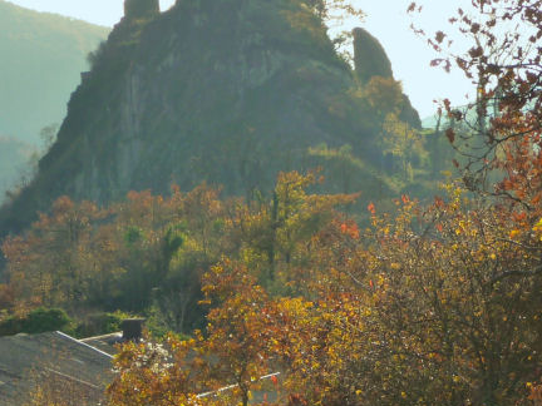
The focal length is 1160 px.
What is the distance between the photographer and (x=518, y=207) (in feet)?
33.8

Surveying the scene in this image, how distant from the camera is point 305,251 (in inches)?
2616

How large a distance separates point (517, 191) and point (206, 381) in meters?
18.5

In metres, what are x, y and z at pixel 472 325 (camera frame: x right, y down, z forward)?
(1.78, 1.08, 10.11)

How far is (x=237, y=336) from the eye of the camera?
86.6ft

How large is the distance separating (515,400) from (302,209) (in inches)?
2356

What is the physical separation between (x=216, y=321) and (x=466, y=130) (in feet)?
67.5

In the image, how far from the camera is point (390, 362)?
409 inches

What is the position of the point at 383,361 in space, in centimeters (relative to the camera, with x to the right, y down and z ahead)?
(102, 144, 1040)

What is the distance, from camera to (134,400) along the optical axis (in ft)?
87.9

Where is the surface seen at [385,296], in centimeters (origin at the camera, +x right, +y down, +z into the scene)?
(108, 88, 1082)

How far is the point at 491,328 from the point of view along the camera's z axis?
9991 millimetres

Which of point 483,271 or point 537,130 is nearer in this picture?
point 537,130

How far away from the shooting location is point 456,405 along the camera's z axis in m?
9.96

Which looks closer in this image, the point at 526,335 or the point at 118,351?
the point at 526,335

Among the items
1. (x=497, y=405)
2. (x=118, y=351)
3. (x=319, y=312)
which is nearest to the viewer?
(x=497, y=405)

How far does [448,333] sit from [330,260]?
4020 cm

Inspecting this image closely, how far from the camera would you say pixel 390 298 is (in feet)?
35.1

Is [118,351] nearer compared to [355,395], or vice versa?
[355,395]

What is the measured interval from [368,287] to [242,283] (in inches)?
741

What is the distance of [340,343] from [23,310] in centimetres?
5687

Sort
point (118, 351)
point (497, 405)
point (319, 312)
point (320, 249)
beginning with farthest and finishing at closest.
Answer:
point (320, 249)
point (118, 351)
point (319, 312)
point (497, 405)

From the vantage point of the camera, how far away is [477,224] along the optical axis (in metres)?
10.6
